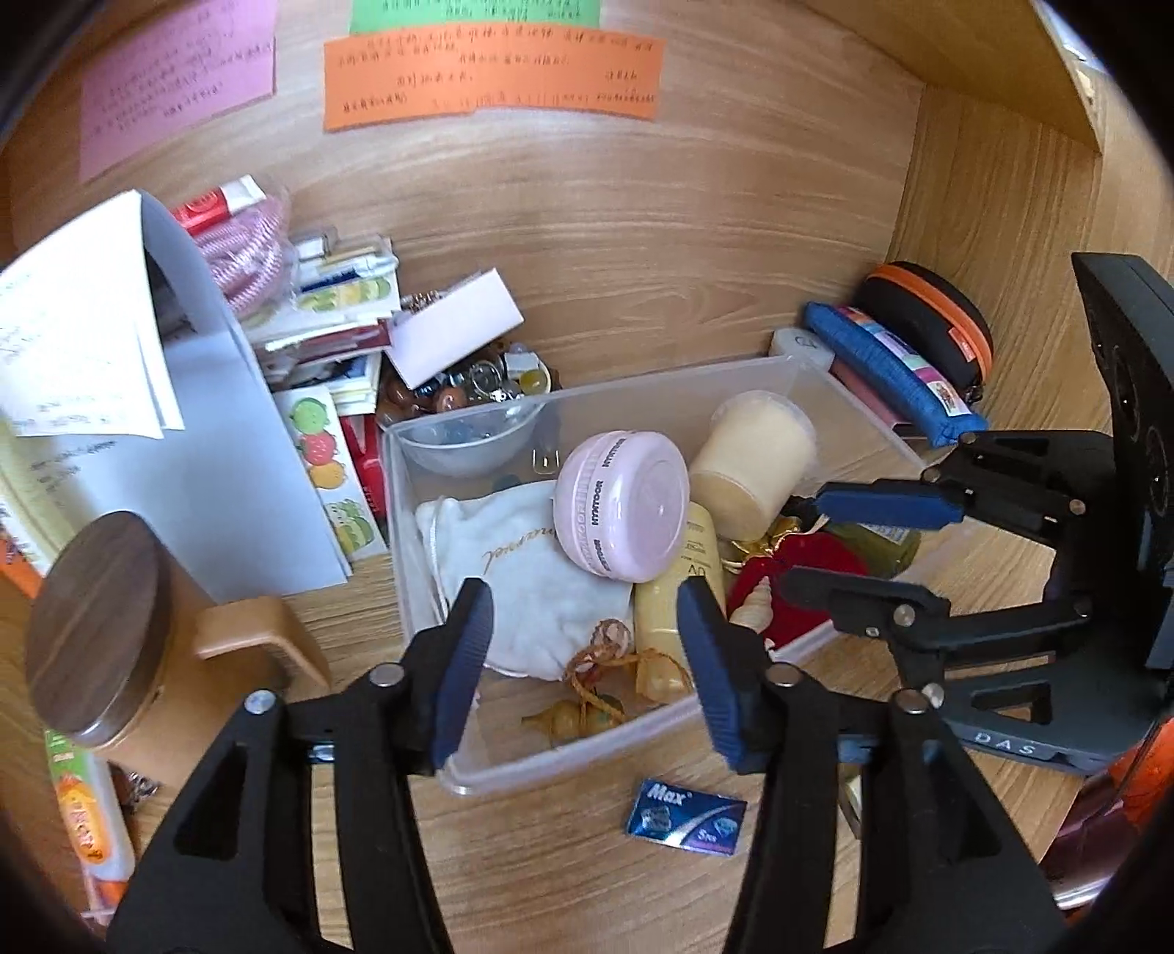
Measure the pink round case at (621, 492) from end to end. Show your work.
Real span ≈ 5.8 cm
Endpoints: (617, 581), (624, 430)
Apparent span = √((624 − 617)² + (581 − 430)²) = 151 px
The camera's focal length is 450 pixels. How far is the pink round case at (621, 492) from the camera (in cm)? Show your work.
Distance from the camera = focal length × real span / apparent span = 450 × 5.8 / 151 = 17.3 cm
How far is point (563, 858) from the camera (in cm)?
13.1
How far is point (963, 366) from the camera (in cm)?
28.7
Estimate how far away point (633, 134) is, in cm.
23.5
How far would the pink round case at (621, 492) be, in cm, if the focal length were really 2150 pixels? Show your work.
Distance from the camera = focal length × real span / apparent span = 2150 × 5.8 / 151 = 82.6 cm
